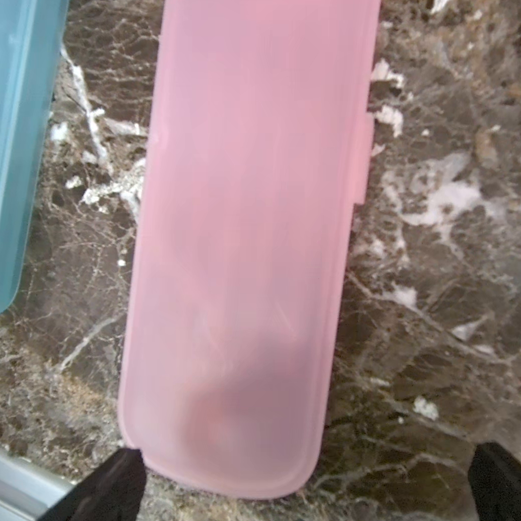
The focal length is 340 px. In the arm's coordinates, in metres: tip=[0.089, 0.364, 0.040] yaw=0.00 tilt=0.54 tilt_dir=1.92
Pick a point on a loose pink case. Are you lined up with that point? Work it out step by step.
Loose pink case: at (250, 234)
Spot straight below the gripper: (311, 445)
Error right in the image ≈ -0.020 m
Error up in the image ≈ 0.064 m
Image right, in the arm's axes = (cos(yaw), sin(yaw)) = (cos(0.00), sin(0.00)) = (1.000, 0.000)
Image up, in the arm's axes = (-sin(yaw), cos(yaw)) = (0.000, 1.000)
Move = error right × image right + error up × image up = -0.020 × (1.000, 0.000) + 0.064 × (0.000, 1.000) = (-0.020, 0.064) m
Goal = tip + move = (0.089, 0.364) + (-0.020, 0.064) = (0.069, 0.428) m
Distance to move = √((-0.020)² + 0.064²) = 0.067 m
Lined up (within 0.02 m)? 0.067 ≥ 0.02, so no
